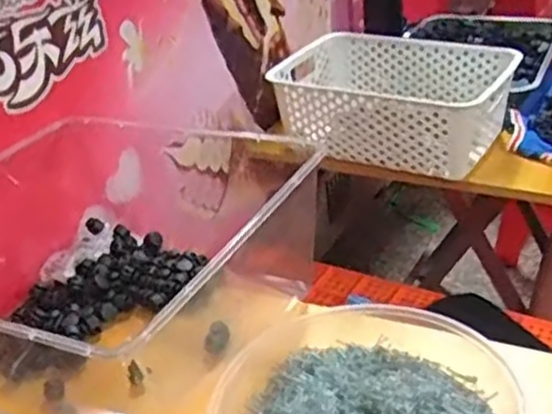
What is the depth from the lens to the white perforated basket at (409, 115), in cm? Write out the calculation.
Opposite edges: (267, 81), (507, 108)
Real span across the view ≈ 34.2 cm
Span in the image = √((507 − 267)² + (108 − 81)²) = 242 px
Focal length ≈ 710 px
Depth = focal length × real span ÷ span in the image = 710 × 34.2 ÷ 242 = 100.3 cm
